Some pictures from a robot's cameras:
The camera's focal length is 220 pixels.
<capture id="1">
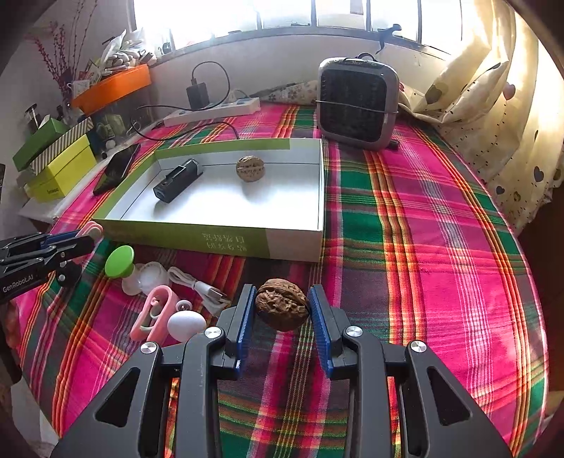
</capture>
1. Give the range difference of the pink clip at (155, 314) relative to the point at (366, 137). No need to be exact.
approximately -131 mm
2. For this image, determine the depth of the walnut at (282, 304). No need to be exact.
approximately 103 mm
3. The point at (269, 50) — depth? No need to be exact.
approximately 403 mm
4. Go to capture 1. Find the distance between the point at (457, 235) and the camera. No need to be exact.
approximately 168 mm
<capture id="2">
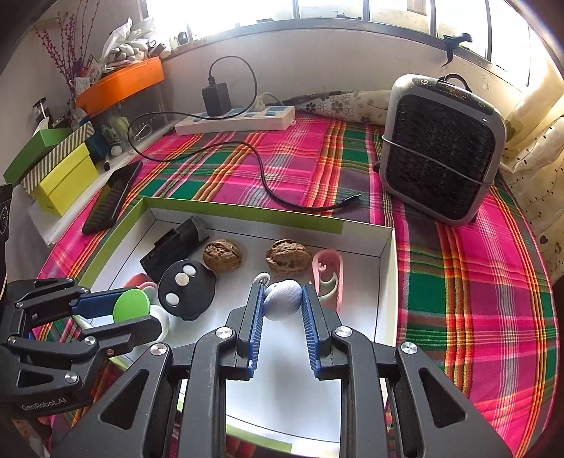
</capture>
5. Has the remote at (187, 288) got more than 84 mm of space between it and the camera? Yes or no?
yes
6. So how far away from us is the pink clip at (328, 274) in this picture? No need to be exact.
approximately 143 mm
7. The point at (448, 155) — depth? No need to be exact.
approximately 132 mm
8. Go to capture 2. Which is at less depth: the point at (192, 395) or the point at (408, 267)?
the point at (192, 395)
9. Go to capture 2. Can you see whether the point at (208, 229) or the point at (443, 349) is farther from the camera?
the point at (208, 229)
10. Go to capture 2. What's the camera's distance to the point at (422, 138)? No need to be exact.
approximately 142 mm
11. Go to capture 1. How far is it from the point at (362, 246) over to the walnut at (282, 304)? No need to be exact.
approximately 98 mm
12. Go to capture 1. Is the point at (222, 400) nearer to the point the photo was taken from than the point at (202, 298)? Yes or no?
yes
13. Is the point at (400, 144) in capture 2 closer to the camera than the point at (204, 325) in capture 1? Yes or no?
no
